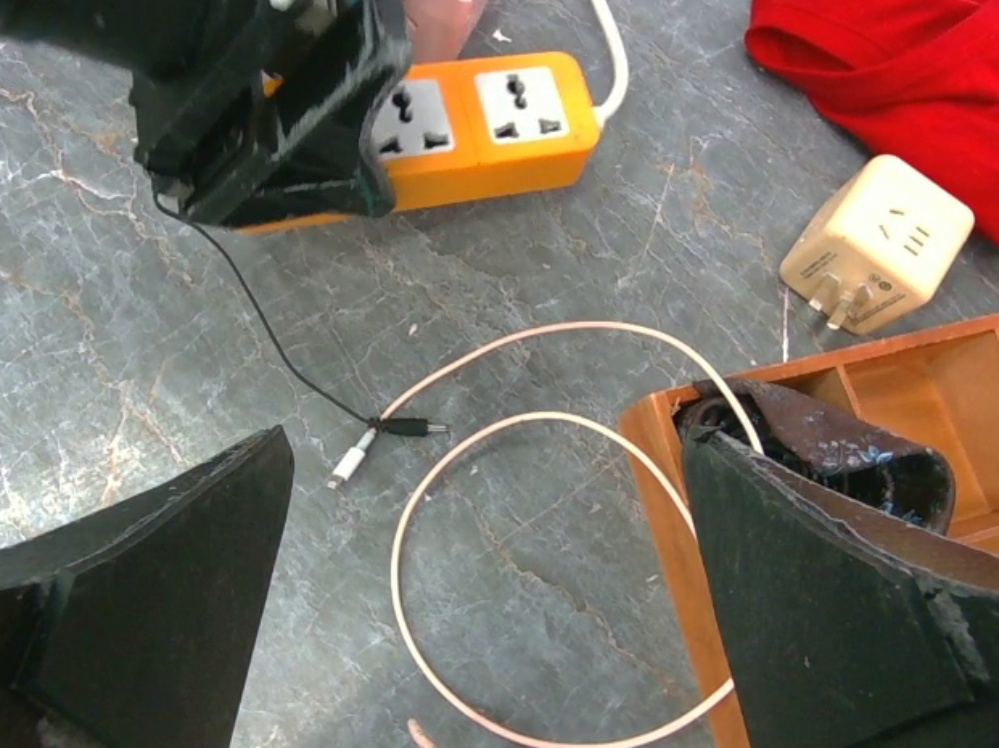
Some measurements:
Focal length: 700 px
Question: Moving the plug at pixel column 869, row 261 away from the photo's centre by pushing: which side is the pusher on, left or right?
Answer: Left.

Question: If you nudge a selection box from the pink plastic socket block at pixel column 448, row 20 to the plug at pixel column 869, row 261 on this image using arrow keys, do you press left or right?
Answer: Right.

